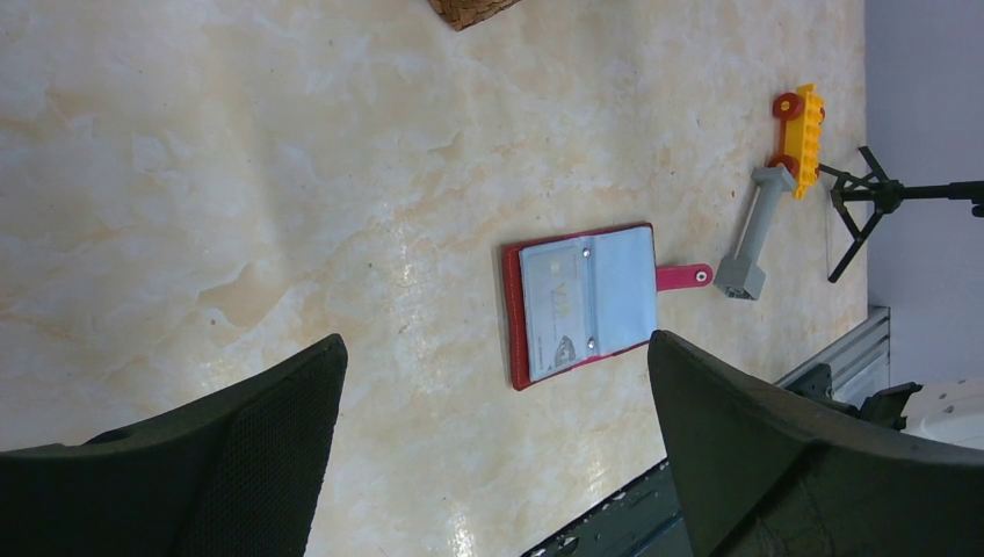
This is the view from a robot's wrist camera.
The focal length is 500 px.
1. Which of the two, the black tripod stand or the white credit card, is further from the camera?
The black tripod stand.
2. Figure out the length of the white credit card.
10 cm.
